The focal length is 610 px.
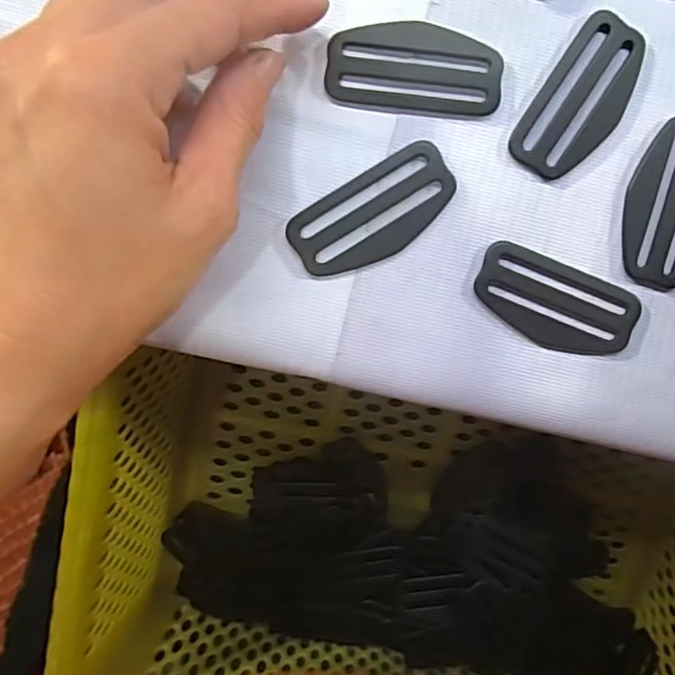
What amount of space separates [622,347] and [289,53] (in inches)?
6.11

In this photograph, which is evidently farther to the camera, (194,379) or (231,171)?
(194,379)

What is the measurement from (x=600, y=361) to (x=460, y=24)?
129mm

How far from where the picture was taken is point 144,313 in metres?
0.167

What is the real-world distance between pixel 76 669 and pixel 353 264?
0.929ft

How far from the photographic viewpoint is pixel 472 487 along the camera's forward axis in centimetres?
38.8

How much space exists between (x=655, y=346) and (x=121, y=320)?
175mm

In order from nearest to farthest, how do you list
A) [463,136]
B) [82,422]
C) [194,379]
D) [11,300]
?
1. [11,300]
2. [463,136]
3. [82,422]
4. [194,379]

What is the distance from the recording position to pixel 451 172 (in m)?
0.204

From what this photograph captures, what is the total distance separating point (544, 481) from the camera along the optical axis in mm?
380

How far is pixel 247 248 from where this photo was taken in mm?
217

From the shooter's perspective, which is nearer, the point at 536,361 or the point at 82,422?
the point at 536,361

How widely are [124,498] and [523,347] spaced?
231 millimetres

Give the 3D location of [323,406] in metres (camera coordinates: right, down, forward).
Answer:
(-0.006, 0.041, 0.380)

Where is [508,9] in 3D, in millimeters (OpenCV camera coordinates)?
(59, -113, 196)

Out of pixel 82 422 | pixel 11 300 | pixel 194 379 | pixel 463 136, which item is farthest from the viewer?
pixel 194 379

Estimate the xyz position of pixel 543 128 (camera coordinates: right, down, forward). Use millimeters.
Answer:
(71, -73, 200)

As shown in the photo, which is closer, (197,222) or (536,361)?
(197,222)

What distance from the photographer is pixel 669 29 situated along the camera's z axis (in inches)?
7.53

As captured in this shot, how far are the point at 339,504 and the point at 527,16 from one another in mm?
303

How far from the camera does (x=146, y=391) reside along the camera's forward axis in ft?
1.070

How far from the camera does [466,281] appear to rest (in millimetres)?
212

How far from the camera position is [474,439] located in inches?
14.82
